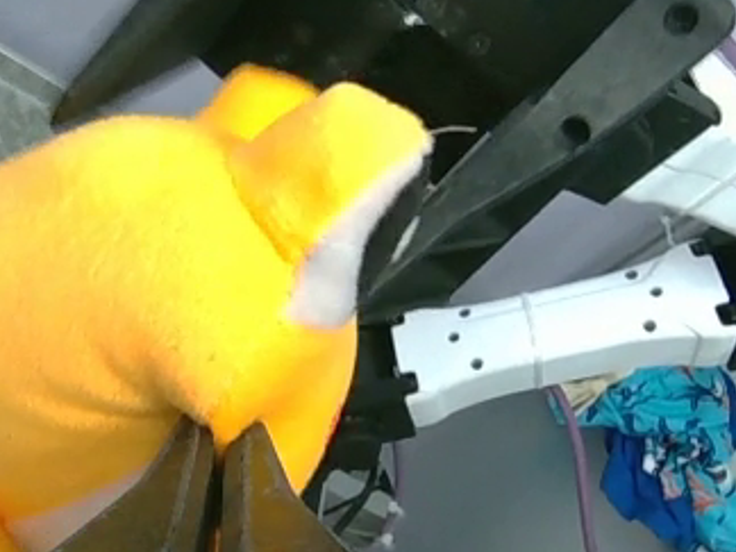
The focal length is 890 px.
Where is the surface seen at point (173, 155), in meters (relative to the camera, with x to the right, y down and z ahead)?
(-0.034, -0.021, 0.152)

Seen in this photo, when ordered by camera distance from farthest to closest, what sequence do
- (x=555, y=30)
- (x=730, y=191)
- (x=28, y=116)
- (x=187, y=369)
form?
1. (x=28, y=116)
2. (x=730, y=191)
3. (x=555, y=30)
4. (x=187, y=369)

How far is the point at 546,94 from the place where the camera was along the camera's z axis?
0.209 m

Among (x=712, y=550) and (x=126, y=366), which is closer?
(x=126, y=366)

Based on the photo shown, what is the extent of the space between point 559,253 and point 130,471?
798mm

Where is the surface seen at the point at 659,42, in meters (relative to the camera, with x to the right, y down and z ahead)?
(0.064, -0.051, 0.208)

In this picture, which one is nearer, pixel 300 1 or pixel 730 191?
pixel 300 1

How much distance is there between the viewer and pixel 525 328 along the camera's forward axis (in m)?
0.544

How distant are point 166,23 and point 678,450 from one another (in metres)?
0.790

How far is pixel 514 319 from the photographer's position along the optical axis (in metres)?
0.548

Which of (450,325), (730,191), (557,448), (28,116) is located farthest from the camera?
(557,448)

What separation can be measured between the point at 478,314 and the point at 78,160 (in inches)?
16.61

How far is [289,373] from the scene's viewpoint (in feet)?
0.469

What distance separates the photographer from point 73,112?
18.6 cm

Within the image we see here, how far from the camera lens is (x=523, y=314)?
54.8 centimetres

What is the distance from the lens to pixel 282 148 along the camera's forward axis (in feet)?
0.488

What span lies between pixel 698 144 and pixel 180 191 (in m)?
0.287

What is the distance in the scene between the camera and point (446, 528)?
2.389 ft

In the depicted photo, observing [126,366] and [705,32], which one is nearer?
[126,366]

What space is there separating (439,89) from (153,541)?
0.187 meters

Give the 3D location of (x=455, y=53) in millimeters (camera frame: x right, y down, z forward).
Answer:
(22, -58, 239)

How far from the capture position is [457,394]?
54.5cm

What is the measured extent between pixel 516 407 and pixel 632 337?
0.352 m
